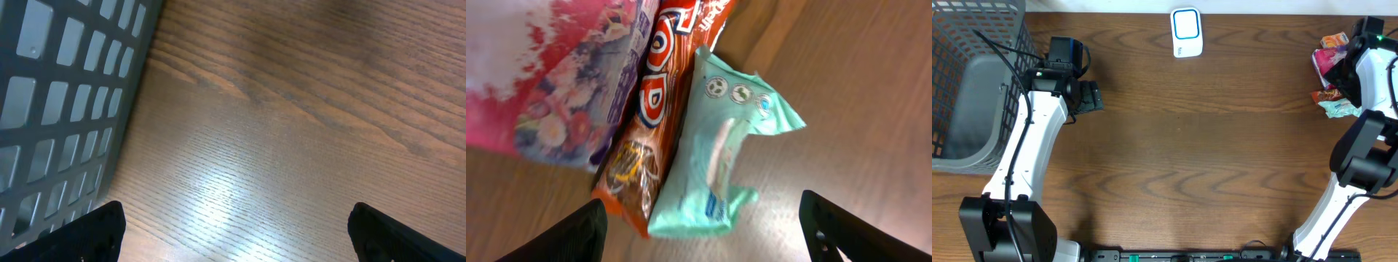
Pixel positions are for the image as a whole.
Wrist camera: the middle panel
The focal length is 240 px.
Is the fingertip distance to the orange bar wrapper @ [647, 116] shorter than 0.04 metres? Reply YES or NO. NO
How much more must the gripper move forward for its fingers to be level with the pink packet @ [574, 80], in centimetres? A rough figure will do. 3 centimetres
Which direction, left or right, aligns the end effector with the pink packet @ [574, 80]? left
